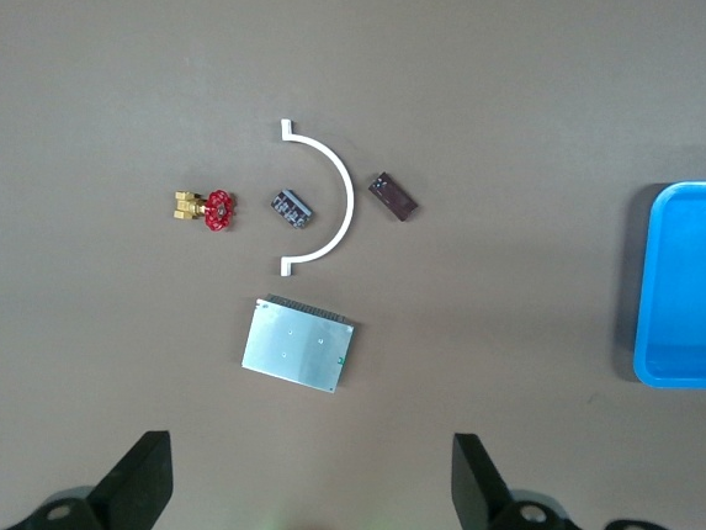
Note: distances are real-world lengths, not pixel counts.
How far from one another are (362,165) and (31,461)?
675 mm

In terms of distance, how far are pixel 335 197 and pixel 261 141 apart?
0.120 meters

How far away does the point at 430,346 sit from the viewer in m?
0.654

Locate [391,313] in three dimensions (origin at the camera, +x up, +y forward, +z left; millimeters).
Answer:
(-66, 649, -51)

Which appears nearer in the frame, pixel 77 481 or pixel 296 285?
pixel 296 285

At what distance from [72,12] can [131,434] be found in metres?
0.582

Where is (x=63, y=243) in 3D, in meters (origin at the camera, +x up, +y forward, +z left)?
(0.030, 0.654, 0.404)

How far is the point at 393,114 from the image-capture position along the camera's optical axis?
0.606m

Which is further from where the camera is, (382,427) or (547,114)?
(382,427)

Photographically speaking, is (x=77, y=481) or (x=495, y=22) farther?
(x=77, y=481)

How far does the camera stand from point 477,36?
587 mm

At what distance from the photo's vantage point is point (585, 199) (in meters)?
0.613

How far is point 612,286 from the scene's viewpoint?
0.630m

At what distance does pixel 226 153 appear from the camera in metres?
0.624

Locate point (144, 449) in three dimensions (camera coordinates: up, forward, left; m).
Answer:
(-0.053, 0.133, 0.060)

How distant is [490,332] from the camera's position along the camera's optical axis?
0.647 metres

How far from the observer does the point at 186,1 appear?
594 millimetres

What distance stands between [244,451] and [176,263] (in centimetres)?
29.4

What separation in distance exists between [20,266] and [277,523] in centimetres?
53.2

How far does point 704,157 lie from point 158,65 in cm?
69.2

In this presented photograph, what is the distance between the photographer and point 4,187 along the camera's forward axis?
0.643 metres
